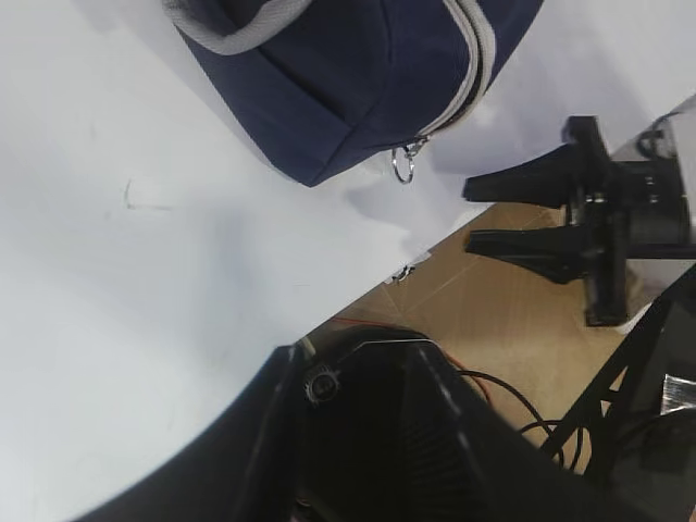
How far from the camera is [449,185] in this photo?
45.5 centimetres

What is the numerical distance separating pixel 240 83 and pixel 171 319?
0.163 m

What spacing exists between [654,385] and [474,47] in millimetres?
435

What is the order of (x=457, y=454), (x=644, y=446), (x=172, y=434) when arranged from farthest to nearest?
(x=644, y=446) → (x=172, y=434) → (x=457, y=454)

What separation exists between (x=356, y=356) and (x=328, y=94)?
2.698 feet

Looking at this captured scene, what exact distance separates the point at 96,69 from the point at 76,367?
20.2cm

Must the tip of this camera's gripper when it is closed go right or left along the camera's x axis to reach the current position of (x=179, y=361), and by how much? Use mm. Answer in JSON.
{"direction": "left", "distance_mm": 115}

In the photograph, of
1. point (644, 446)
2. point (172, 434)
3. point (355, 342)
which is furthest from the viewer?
point (355, 342)

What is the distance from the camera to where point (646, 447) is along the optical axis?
542 mm

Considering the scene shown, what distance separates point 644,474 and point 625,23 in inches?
18.16

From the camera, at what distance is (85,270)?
13.82 inches

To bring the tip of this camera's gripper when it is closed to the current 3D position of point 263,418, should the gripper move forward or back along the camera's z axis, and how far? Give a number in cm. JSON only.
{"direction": "back", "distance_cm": 3.5}

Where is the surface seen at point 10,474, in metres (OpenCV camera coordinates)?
(-0.201, 0.138, 0.320)

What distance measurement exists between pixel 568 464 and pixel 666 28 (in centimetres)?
48.8

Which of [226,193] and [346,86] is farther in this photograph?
[226,193]

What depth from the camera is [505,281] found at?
133.1 centimetres

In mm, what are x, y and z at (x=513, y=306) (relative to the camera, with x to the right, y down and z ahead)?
(410, 155, 1327)

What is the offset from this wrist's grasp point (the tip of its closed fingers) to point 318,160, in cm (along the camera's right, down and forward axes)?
(-2.2, -8.6, 22.9)

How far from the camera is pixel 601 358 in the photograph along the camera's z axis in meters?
1.388

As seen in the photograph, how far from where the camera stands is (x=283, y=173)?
404mm

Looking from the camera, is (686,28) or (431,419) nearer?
(431,419)

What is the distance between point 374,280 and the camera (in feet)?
1.374

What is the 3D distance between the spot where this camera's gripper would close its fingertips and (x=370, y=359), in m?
0.944

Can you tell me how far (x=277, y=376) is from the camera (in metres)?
0.099

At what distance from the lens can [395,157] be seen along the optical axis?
439 mm

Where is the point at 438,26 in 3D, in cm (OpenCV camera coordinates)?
(4.1, -9.7, 24.2)

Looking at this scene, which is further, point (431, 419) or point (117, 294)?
point (117, 294)
